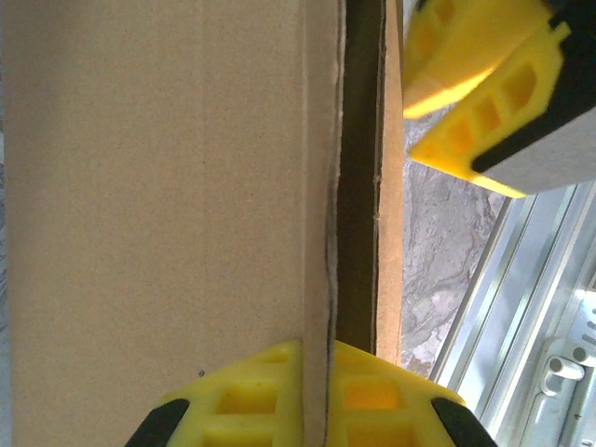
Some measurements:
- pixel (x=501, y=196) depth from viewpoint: 261 mm
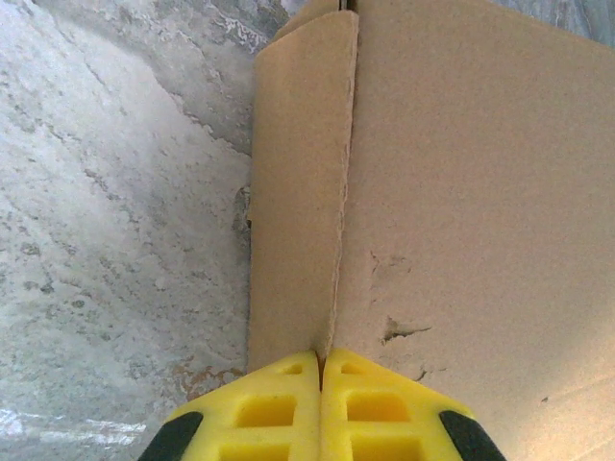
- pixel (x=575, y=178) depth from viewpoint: 115 mm
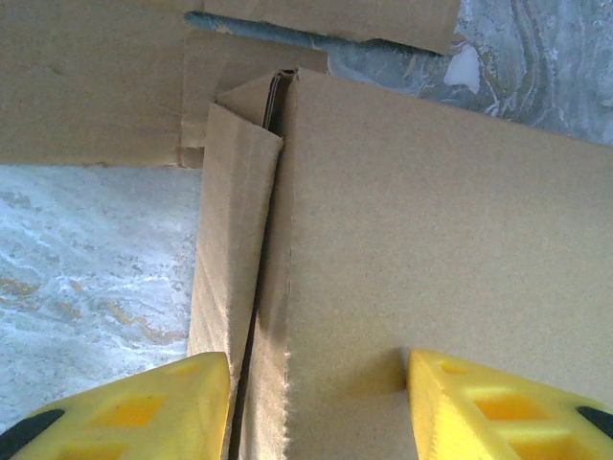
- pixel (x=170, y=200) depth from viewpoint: 129 mm
